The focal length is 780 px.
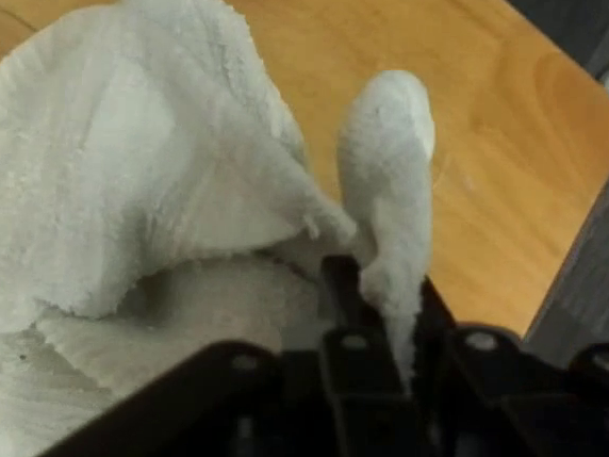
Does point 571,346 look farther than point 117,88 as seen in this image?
Yes

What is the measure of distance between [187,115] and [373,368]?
8.1cm

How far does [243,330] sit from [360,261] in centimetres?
3.1

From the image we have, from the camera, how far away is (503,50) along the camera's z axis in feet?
1.359

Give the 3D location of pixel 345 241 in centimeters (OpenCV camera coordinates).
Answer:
(0.8, 0.3, 16.6)

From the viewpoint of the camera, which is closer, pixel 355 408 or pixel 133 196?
pixel 355 408

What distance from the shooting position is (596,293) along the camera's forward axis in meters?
1.787

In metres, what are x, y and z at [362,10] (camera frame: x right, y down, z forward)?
(0.027, -0.104, 0.374)

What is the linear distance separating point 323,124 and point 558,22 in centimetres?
134.3

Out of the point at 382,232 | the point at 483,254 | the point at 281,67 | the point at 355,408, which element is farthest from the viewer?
the point at 483,254

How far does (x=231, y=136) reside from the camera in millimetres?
173

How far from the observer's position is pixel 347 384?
11.4 centimetres

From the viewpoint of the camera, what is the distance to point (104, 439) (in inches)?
3.97

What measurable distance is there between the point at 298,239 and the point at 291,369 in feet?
0.156

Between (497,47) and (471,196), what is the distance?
0.257 ft

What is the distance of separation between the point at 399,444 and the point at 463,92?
0.333 meters

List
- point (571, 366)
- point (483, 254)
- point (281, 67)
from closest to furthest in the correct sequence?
point (571, 366) → point (281, 67) → point (483, 254)

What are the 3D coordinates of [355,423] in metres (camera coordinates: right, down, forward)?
(0.006, 0.024, 0.100)

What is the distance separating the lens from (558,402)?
4.25 inches

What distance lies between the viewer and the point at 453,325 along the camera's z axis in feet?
0.459

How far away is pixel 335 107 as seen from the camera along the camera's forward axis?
37.5cm

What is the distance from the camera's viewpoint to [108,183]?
178mm

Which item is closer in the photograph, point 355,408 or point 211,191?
point 355,408
